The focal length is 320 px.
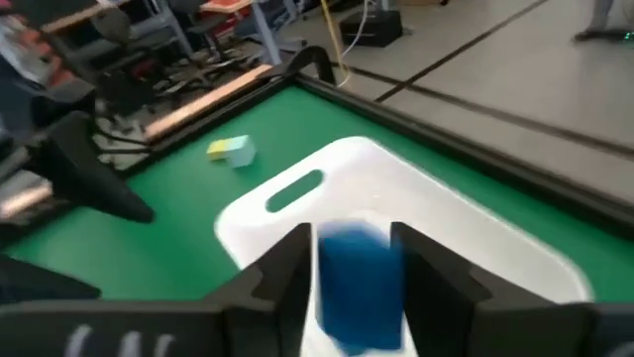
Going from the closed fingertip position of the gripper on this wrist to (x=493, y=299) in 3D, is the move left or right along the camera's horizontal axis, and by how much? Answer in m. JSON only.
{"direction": "right", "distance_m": 0.021}

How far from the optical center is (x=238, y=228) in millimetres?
242

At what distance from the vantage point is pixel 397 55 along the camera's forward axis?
250.3 centimetres

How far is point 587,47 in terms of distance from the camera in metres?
1.829

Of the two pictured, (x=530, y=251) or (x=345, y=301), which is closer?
(x=345, y=301)

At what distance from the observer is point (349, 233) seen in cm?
9.3

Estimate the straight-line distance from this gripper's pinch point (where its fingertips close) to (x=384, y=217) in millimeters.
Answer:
186

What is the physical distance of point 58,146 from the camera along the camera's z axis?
0.190 meters

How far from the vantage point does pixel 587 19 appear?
205.7cm

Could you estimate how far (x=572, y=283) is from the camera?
0.540ft

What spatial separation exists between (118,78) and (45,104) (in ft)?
11.620

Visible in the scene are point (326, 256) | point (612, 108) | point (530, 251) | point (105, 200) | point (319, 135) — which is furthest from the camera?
point (612, 108)

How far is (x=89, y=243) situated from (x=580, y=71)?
2.223 metres

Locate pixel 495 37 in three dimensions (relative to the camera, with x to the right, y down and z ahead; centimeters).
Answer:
(126.2, -101.5, 225.4)

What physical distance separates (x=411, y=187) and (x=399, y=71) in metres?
2.245

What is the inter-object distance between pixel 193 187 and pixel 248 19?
279.2 cm

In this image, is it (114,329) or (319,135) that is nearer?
(114,329)

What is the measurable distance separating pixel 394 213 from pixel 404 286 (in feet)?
0.643

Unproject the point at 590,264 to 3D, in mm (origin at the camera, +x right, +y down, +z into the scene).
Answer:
(183, 56, 213)

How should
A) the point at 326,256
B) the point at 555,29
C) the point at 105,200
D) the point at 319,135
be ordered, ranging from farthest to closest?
the point at 555,29, the point at 319,135, the point at 105,200, the point at 326,256

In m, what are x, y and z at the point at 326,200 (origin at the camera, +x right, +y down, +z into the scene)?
(0.007, 0.018, 0.280)

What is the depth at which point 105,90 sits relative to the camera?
309.5 cm

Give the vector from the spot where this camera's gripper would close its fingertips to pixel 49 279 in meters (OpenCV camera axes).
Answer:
(-0.143, 0.030, 0.047)

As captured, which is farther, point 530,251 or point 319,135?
point 319,135

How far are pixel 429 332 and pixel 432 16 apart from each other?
333.5 centimetres

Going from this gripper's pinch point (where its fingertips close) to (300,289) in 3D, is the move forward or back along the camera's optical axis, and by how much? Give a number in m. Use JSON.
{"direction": "back", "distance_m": 0.032}

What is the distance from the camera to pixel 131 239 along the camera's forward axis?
15.36 inches
